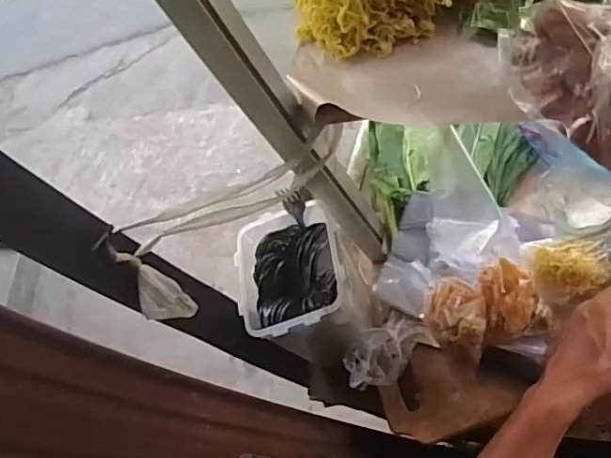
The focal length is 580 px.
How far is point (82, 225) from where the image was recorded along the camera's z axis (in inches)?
15.38

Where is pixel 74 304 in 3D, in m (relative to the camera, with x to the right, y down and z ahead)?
(-1.044, 0.276, 2.392)

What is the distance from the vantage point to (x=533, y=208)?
24.65 inches

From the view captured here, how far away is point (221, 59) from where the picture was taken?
40.2 centimetres

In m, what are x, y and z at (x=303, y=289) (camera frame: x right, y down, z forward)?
(-0.002, 0.057, 0.560)

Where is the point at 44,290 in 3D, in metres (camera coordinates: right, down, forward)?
(-1.292, 0.231, 2.575)

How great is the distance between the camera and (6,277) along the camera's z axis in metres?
2.282

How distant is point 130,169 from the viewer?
318.9cm

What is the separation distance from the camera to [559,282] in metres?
0.567

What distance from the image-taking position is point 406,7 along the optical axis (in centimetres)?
47.4

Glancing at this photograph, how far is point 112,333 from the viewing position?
2.198 meters

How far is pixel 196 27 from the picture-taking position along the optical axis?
0.374 meters
